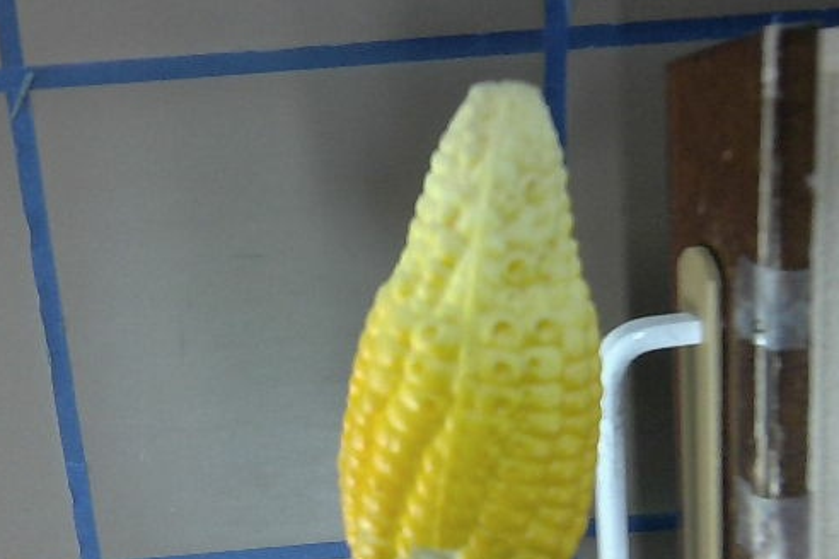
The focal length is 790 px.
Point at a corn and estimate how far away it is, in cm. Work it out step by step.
Location: (474, 394)
Edges: (349, 396), (597, 419)
Apparent size = √((597 − 349)² + (419 − 396)²) = 249 px
Physical size ≈ 4.0 cm
Distance from the camera = focal length × physical size / apparent size = 790 × 4.0 / 249 = 12.7 cm
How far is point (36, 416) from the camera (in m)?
0.391
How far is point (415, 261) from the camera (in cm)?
12.4
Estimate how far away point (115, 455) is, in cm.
39.6
